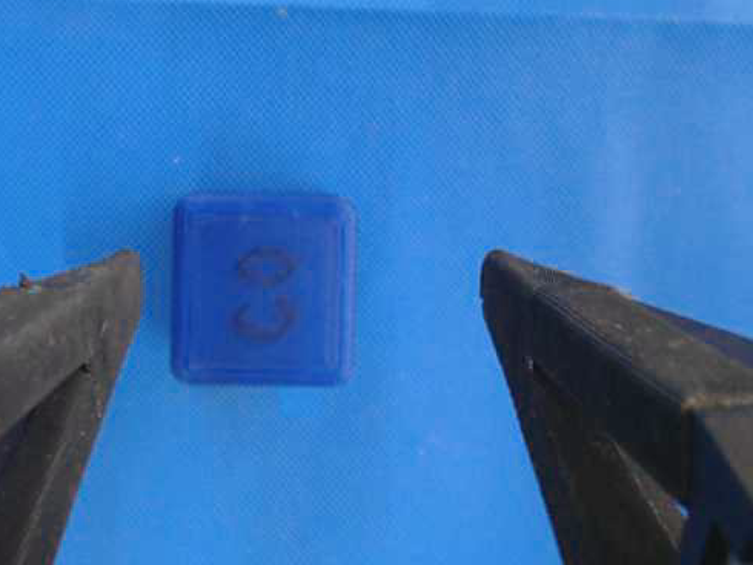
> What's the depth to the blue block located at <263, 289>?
7.9 inches
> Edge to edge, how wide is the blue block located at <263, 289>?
1.5 inches
